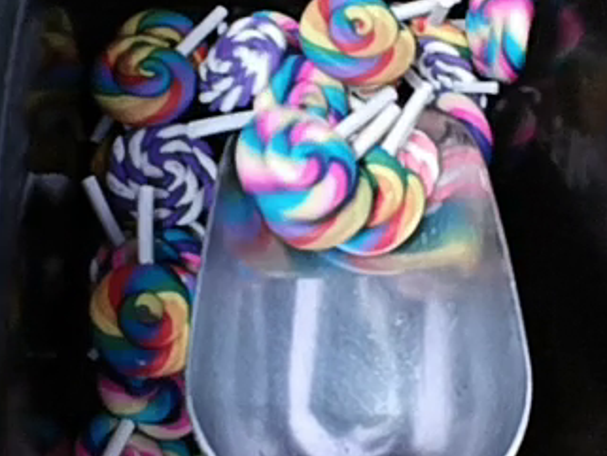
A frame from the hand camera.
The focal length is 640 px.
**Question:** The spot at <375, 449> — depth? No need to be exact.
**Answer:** ~11 cm

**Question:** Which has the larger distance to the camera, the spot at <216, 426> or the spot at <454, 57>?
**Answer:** The spot at <454, 57>

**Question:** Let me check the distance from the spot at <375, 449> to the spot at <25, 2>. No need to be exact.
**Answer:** ~9 cm

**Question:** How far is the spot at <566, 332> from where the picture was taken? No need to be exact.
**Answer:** ~13 cm

